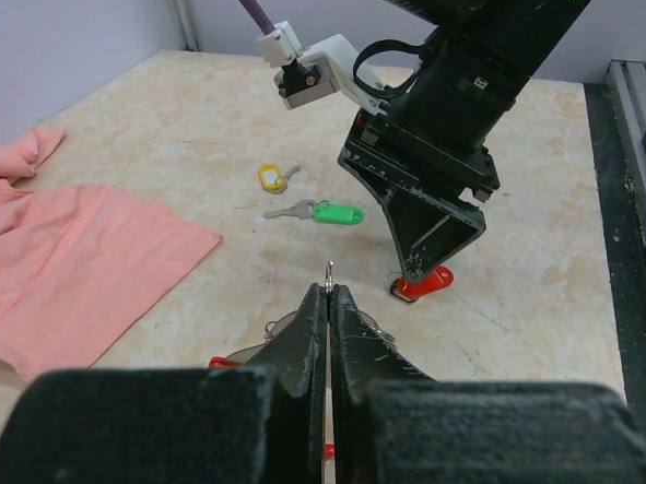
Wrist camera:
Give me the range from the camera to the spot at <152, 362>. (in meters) 0.31 m
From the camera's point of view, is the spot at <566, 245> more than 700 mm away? No
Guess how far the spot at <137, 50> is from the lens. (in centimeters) 73 cm
